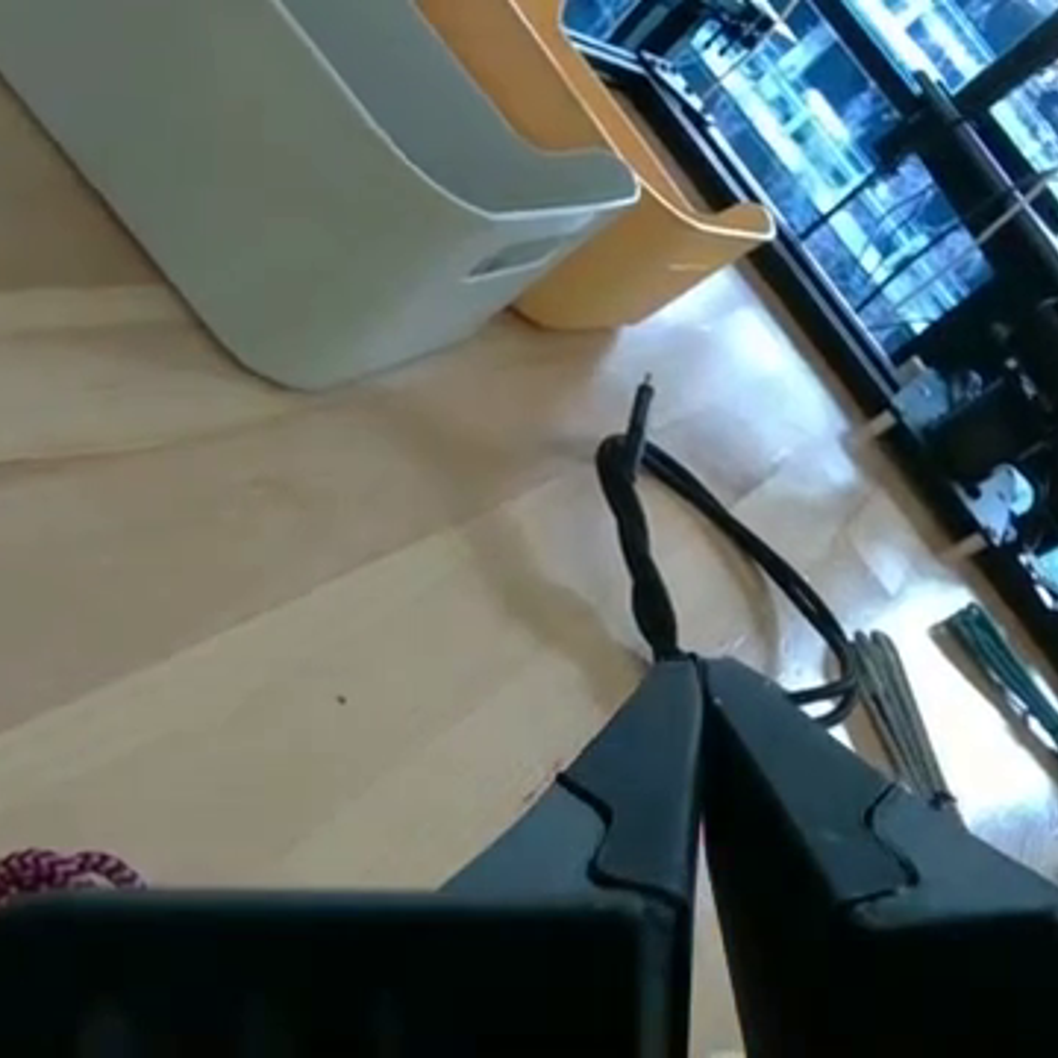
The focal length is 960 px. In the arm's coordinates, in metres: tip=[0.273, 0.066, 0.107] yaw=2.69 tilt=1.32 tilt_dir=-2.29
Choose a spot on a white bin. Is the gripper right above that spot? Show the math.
White bin: pixel (330, 189)
Where the gripper would land: (181, 1012)
Error right in the image ~ -0.055 m (as if seen from straight overhead; perspective puts the point's pixel right of the landing spot)
Error up in the image ~ 0.151 m
Image right, in the arm's axes = (cos(yaw), sin(yaw)) = (cos(2.69), sin(2.69)) = (-0.900, 0.436)
Image up, in the arm's axes = (-sin(yaw), cos(yaw)) = (-0.436, -0.900)
Move = error right * image right + error up * image up = -0.055 * (-0.900, 0.436) + 0.151 * (-0.436, -0.900) = (-0.016, -0.160) m
Target = tip + move = (0.273, 0.066) + (-0.016, -0.160) = (0.257, -0.094) m
Length of the move = sqrt((-0.016)**2 + (-0.160)**2) = 0.161 m
Lined up (within 0.02 m)? 0.161 >= 0.02, so no
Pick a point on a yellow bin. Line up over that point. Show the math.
Yellow bin: pixel (668, 239)
Where the gripper would land: (181, 1012)
Error right in the image ~ 0.056 m
Error up in the image ~ 0.278 m
Image right, in the arm's axes = (cos(yaw), sin(yaw)) = (cos(2.69), sin(2.69)) = (-0.900, 0.436)
Image up, in the arm's axes = (-sin(yaw), cos(yaw)) = (-0.436, -0.900)
Move = error right * image right + error up * image up = 0.056 * (-0.900, 0.436) + 0.278 * (-0.436, -0.900) = (-0.172, -0.226) m
Target = tip + move = (0.273, 0.066) + (-0.172, -0.226) = (0.101, -0.160) m
Length of the move = sqrt((-0.172)**2 + (-0.226)**2) = 0.284 m
Already lined up (within 0.02 m)? 0.284 >= 0.02, so no
